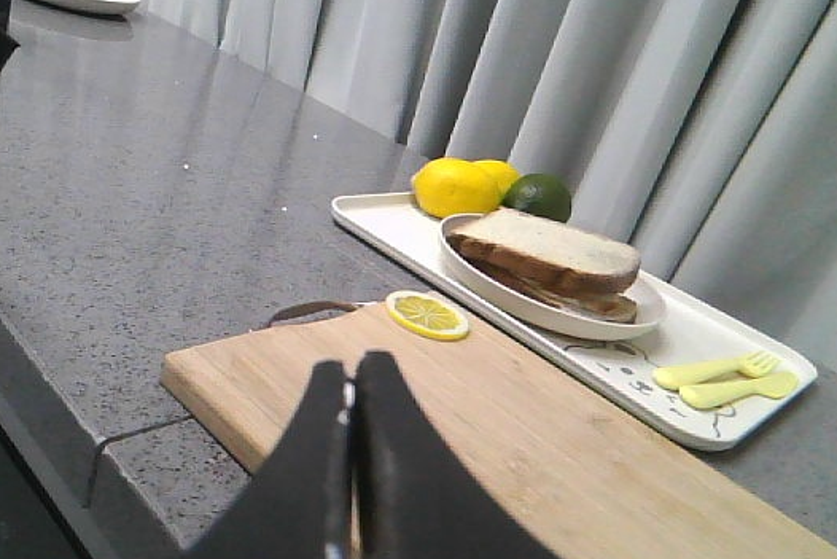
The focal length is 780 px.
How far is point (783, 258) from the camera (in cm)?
76.8
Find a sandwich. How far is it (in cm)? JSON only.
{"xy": [580, 271], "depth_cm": 59.1}
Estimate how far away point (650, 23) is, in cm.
83.5
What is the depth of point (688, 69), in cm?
78.8
